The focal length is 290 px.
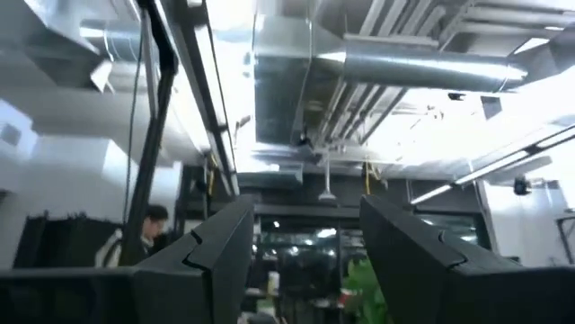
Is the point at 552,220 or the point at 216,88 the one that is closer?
the point at 216,88

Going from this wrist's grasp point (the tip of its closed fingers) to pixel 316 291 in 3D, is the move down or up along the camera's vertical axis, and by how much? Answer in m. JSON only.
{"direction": "down", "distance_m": 1.601}

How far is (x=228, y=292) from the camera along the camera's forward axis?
0.08 metres

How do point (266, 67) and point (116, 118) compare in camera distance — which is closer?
point (266, 67)

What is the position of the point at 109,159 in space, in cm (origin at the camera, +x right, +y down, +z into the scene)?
(-219.3, -2.6, 364.5)

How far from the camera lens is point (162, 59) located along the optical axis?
0.91 m

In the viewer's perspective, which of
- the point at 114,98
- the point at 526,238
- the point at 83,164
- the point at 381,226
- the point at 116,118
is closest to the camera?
the point at 381,226

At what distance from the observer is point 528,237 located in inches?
159.86

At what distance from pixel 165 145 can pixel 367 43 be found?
8.967ft

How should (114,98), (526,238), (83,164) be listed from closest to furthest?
1. (114,98)
2. (83,164)
3. (526,238)

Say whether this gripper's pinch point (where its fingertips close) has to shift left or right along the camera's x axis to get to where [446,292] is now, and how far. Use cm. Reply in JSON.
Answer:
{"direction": "right", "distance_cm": 2.3}

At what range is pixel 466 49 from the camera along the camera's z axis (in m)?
2.23

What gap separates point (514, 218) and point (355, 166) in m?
2.40

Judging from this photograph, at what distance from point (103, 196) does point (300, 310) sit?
2.73 m

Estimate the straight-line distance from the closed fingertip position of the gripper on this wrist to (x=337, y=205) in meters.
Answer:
4.40

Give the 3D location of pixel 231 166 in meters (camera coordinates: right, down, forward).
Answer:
(-0.612, 0.059, 3.396)

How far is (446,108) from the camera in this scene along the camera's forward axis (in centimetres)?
300.9

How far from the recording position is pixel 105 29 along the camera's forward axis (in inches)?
81.75

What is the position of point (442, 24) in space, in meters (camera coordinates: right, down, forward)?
(1.112, -0.961, 2.037)

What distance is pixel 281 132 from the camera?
3.27 meters

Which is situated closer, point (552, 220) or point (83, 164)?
point (83, 164)

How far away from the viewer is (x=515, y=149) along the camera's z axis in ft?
11.06

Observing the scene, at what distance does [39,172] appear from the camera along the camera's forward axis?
313.2 cm

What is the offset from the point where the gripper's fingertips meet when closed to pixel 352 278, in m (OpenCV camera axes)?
(0.118, 0.201, 0.440)

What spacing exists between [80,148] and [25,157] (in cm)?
51.1

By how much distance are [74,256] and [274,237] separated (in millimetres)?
2307
